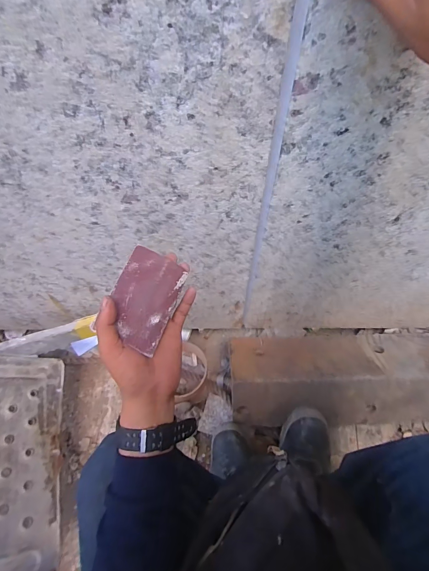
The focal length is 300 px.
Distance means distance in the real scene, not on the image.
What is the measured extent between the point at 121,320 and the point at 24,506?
1.667ft

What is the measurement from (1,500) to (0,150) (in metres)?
0.61

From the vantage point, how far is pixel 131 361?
1.055 ft

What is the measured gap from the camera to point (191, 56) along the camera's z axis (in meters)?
0.29

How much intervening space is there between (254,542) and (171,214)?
43.2 centimetres

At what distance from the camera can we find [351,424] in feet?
2.55

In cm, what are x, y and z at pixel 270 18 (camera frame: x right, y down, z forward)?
(5.1, -24.9, 27.1)

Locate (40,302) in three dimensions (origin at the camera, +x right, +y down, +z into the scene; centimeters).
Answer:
(-43.1, 4.0, 74.5)

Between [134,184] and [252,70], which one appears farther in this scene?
[134,184]

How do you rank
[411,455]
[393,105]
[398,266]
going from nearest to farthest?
[393,105]
[411,455]
[398,266]

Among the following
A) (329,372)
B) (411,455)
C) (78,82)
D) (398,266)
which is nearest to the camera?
(78,82)

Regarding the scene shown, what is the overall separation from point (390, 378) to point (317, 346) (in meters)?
0.17

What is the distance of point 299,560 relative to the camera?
32.7cm

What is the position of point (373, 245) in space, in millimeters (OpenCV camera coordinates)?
(290, -75, 563)

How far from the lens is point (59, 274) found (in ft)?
2.05

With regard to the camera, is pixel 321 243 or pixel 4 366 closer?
pixel 321 243

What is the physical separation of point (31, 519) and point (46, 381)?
0.26 m

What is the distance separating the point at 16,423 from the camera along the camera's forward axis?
0.66 meters

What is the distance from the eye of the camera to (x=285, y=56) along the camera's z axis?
0.30 m

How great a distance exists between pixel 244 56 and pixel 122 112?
149mm

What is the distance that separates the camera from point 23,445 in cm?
64.1

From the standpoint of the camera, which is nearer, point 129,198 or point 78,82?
point 78,82

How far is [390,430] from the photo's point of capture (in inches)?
31.15
